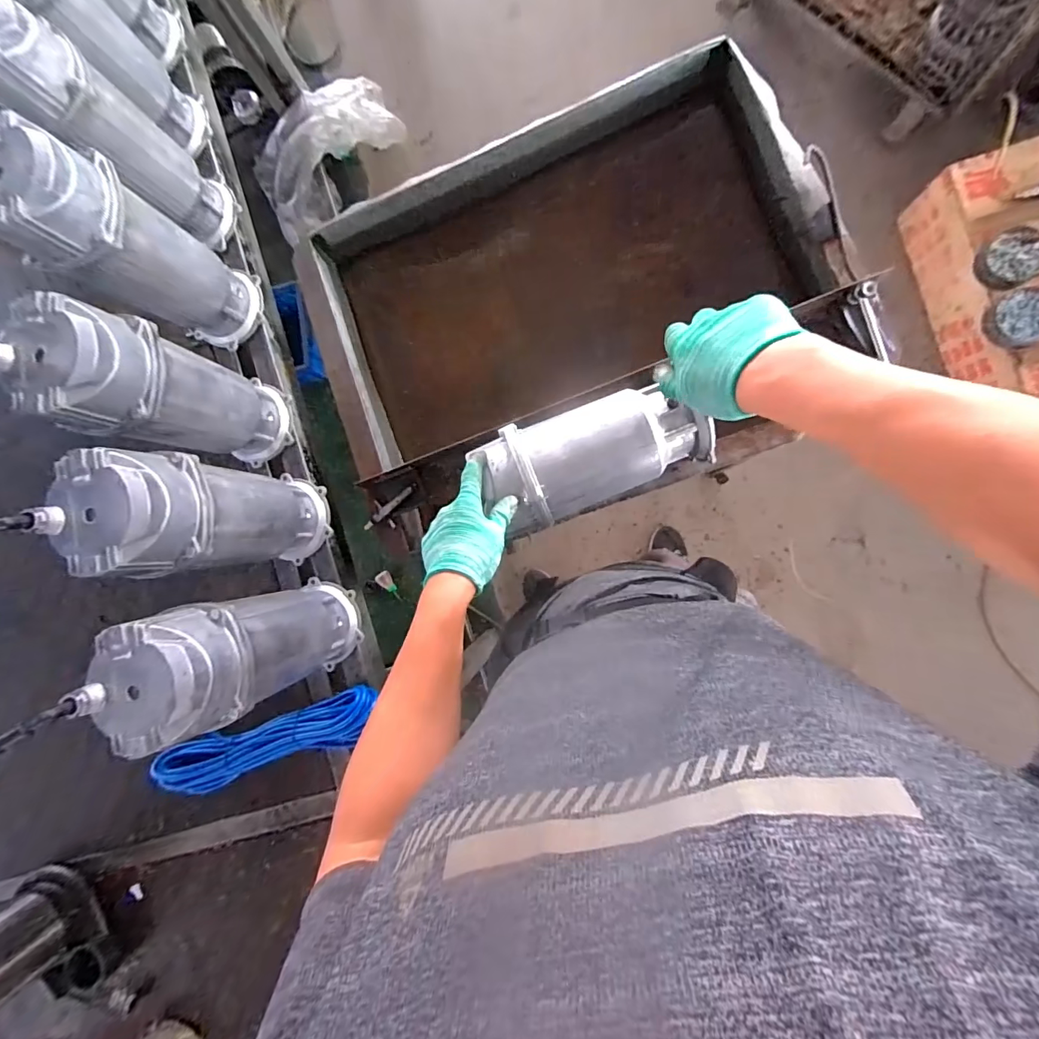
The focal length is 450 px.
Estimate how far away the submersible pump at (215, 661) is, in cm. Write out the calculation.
Endpoints: (74, 712), (353, 602)
Physical span ≈ 37.2 cm
Span in pixels = √((353 - 74)² + (712 - 602)²) = 300 px
Distance = focal length × physical span / span in pixels = 450 × 37.2 / 300 = 55.8 cm
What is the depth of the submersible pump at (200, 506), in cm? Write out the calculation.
Endpoints: (33, 526), (329, 526)
Physical span ≈ 37.3 cm
Span in pixels = 329 - 33 = 296 px
Distance = focal length × physical span / span in pixels = 450 × 37.3 / 296 = 56.7 cm
